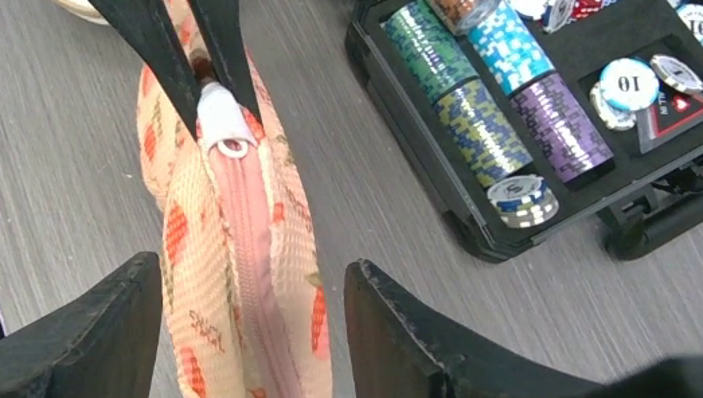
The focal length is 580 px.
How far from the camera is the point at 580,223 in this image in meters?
0.475

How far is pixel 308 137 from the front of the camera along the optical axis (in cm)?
44.9

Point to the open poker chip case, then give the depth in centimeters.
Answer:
(566, 67), 44.3 centimeters

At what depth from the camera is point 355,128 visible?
0.459 metres

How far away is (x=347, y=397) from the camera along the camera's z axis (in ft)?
1.337

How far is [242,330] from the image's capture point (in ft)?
0.481

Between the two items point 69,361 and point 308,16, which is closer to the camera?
point 69,361

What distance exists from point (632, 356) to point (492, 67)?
0.770 ft

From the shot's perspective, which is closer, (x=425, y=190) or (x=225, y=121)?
(x=225, y=121)

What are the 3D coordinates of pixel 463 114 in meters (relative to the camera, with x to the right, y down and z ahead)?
(0.072, -0.056, 0.404)

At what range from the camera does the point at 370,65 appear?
1.413 feet

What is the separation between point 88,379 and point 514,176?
370 mm

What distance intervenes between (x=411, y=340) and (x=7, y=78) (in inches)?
17.12

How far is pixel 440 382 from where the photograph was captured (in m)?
0.076

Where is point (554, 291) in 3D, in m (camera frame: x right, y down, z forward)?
(0.148, 0.068, 0.458)

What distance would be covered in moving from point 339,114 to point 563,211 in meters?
0.174

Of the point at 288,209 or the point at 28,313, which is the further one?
the point at 28,313

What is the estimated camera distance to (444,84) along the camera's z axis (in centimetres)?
40.7
